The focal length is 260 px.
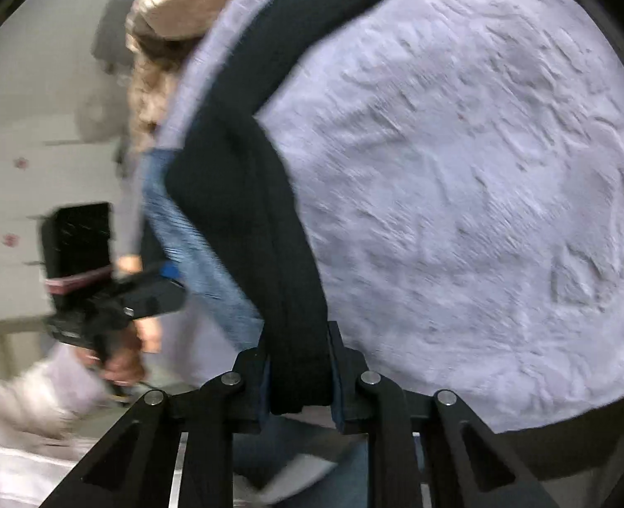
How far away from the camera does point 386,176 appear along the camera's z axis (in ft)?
0.37

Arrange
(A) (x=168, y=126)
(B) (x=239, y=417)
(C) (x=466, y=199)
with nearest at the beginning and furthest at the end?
(B) (x=239, y=417)
(C) (x=466, y=199)
(A) (x=168, y=126)

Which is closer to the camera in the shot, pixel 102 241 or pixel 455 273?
pixel 455 273

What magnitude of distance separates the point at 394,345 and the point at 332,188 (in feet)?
0.29

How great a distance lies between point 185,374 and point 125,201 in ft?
3.25

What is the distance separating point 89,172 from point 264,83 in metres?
2.33

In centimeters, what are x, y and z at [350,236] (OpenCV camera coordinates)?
(2.0, -0.9, 13.2)

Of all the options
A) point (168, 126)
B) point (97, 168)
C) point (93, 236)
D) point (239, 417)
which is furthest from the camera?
point (97, 168)

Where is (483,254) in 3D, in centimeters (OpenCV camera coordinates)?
(7.1, -0.1, 8.9)

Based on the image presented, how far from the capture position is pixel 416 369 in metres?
0.12

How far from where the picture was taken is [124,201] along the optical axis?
986 mm

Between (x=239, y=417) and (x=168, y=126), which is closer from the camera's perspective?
(x=239, y=417)

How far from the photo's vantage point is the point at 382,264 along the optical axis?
122mm

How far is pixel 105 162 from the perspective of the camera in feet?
5.18

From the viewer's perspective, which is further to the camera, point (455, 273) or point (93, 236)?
point (93, 236)

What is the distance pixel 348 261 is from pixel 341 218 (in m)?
0.02

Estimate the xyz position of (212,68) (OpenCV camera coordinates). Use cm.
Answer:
(-12.7, -24.8, 25.4)

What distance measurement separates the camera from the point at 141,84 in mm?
538

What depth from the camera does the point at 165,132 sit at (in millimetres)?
422

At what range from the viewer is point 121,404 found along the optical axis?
0.17 meters

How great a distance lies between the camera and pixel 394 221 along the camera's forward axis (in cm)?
11.4
